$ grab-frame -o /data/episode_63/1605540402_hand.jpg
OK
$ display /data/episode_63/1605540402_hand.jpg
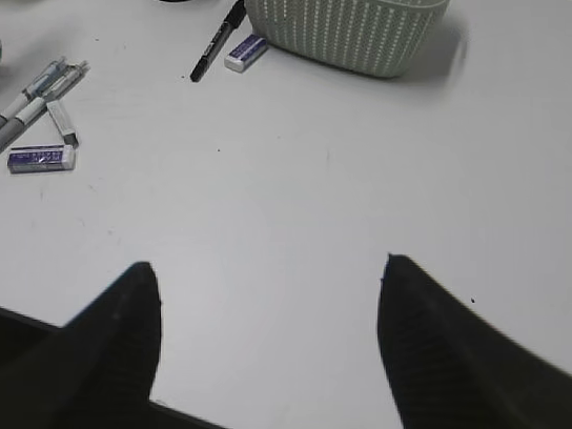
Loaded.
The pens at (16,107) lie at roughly 46 centimetres from the camera.
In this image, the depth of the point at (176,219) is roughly 40 centimetres.
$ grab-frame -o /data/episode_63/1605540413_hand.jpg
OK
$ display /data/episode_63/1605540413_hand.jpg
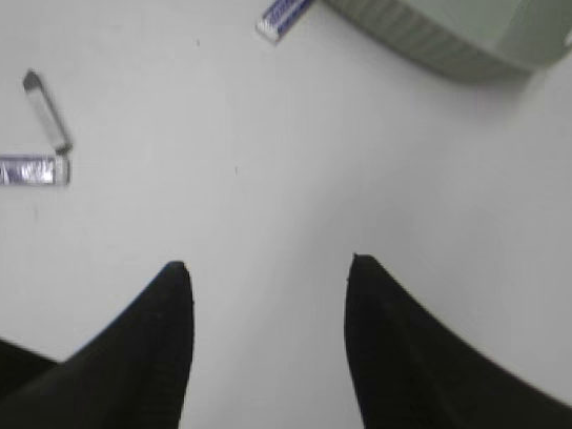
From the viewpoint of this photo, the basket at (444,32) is 32 centimetres away.
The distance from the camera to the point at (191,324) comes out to 12 centimetres.
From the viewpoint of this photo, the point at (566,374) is 43 centimetres away.
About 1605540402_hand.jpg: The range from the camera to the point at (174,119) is 46 centimetres.
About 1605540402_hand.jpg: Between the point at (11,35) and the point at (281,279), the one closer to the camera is the point at (281,279).
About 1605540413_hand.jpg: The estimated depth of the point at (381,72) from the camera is 40 centimetres.
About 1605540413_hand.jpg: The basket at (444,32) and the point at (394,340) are 28 centimetres apart.
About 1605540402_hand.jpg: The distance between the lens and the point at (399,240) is 40 centimetres.
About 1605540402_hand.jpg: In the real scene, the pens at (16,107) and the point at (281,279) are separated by 29 centimetres, point to point.
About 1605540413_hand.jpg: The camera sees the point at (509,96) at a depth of 42 centimetres.
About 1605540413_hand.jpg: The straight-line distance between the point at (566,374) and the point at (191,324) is 42 centimetres.
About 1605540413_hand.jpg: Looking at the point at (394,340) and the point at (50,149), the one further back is the point at (50,149).
